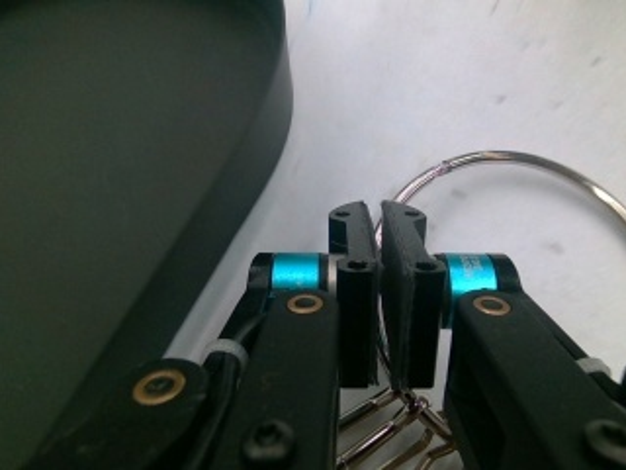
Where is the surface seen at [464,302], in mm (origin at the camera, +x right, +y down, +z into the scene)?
(25, 11, 68)

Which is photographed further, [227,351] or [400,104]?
[400,104]

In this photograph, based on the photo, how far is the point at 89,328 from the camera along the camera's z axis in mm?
121

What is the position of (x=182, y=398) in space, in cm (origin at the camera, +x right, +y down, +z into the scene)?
(-1.6, 2.0, 5.3)

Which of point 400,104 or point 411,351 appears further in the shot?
point 400,104

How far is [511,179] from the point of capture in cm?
13.3

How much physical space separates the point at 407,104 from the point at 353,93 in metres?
0.02

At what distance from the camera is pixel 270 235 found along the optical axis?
0.13 metres

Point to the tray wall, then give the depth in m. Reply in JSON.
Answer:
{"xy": [245, 196], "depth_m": 0.123}

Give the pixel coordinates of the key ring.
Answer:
[609,206]

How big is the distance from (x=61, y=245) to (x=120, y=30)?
0.09 m

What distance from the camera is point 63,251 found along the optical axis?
0.13 meters

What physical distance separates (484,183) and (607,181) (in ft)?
0.13

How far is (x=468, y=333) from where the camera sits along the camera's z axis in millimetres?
63

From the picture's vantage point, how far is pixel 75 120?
0.15 meters

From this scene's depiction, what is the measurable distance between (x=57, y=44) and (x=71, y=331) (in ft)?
0.36

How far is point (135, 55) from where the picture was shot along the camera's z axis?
6.25 inches

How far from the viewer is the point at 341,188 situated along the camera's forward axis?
0.13 meters

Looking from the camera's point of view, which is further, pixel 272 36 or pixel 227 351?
pixel 272 36
